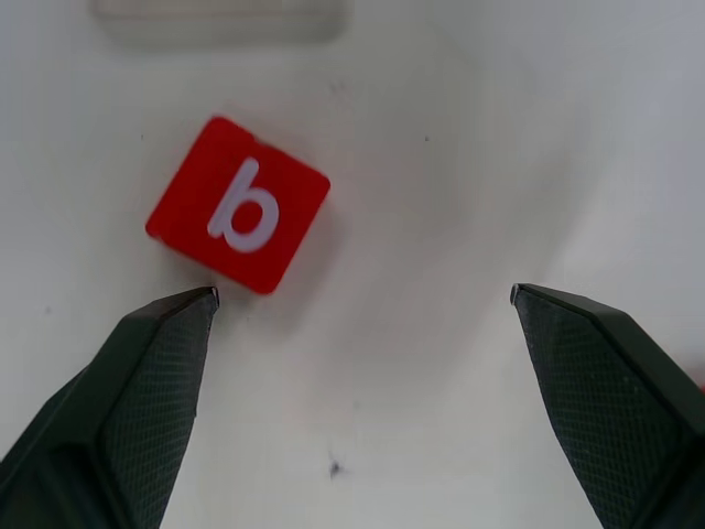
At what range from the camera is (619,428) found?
6.5 centimetres

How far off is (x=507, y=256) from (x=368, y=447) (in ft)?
0.208

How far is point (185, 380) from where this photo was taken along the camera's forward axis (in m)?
0.081

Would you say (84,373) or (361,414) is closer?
(84,373)

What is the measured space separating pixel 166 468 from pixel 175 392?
1.2cm

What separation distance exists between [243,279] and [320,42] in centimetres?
6.5

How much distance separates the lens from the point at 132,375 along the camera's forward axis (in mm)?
62

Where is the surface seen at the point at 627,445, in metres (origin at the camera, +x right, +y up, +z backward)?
(0.042, -0.027, -0.064)

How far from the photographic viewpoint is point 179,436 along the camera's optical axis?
0.252ft

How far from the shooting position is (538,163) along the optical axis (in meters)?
0.121

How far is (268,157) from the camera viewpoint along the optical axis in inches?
3.80

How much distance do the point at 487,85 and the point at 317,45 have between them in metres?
0.048

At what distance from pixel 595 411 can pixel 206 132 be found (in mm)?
92

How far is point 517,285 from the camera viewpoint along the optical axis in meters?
0.099

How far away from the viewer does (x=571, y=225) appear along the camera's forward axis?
0.399 ft

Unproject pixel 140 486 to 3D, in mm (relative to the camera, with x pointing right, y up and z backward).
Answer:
(-30, -33, -63)

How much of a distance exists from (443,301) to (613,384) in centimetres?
5.2

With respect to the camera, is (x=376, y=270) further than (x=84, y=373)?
Yes

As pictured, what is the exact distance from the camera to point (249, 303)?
10.9 cm

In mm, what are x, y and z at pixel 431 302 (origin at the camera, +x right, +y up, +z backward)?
(22, -10, -115)
